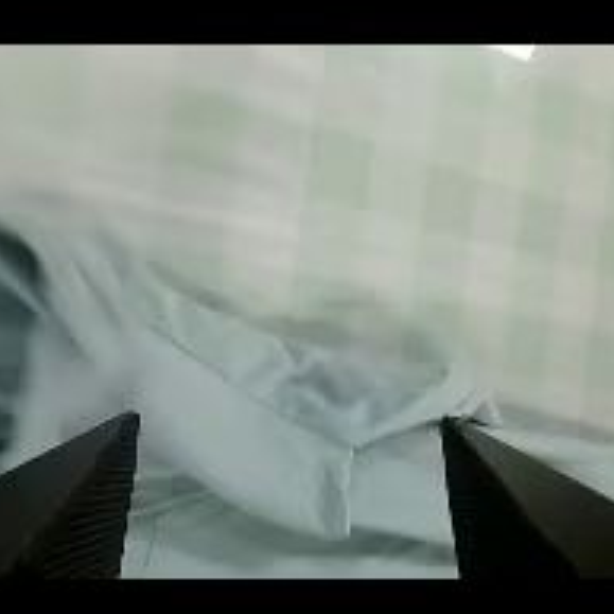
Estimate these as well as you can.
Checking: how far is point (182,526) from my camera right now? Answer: ~35.8 cm
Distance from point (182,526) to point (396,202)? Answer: ~20.3 cm
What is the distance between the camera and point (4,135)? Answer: ~31.4 cm
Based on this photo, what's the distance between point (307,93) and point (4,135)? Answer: ~14.9 cm
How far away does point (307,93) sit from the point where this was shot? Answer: ~38.9 cm
